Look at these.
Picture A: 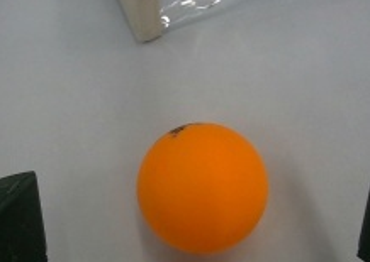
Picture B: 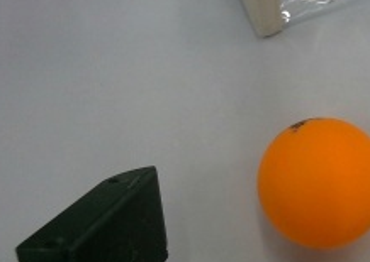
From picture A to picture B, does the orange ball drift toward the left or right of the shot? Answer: right
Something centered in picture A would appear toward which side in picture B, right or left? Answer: right
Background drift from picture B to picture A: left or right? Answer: left
